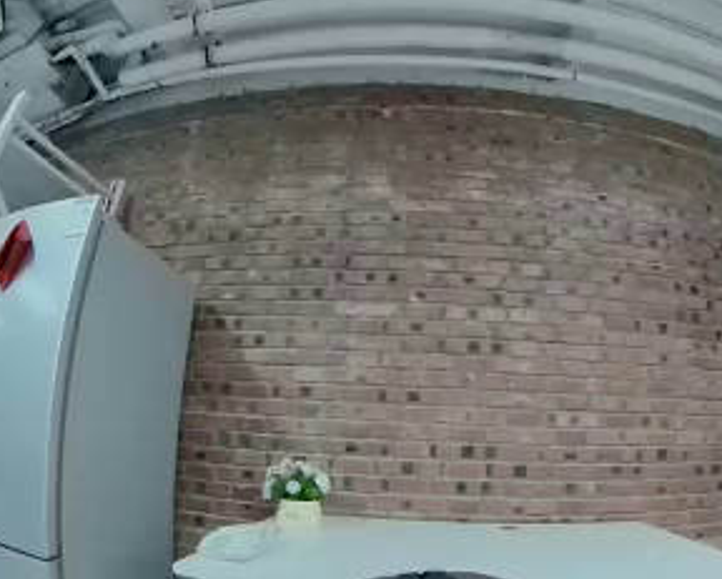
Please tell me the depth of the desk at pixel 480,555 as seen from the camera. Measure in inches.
It's 27 inches away.
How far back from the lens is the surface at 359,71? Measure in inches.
About 66 inches.
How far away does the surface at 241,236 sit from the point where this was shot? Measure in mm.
Roughly 1468 millimetres from the viewpoint.
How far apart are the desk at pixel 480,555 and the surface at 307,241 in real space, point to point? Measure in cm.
They're about 117 centimetres apart.
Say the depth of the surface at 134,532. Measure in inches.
34 inches or so.
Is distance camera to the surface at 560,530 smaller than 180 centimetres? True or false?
true
